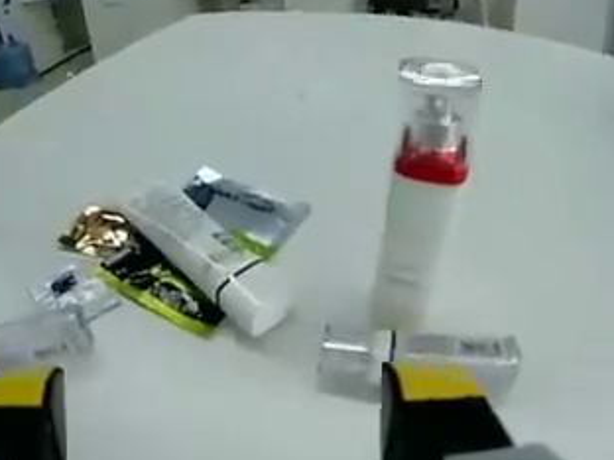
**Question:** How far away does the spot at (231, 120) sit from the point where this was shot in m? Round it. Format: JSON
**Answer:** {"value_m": 0.49}

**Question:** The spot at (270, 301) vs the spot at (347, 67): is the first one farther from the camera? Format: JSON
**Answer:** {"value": false}

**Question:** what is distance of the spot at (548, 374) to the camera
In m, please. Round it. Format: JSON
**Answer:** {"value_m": 0.23}

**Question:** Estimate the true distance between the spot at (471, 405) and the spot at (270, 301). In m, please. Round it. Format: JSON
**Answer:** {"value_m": 0.18}

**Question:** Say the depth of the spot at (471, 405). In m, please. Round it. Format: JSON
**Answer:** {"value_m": 0.09}

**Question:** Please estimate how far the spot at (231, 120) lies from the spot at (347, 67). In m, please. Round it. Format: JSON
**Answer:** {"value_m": 0.25}

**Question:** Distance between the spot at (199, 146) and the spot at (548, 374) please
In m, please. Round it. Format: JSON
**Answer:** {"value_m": 0.41}

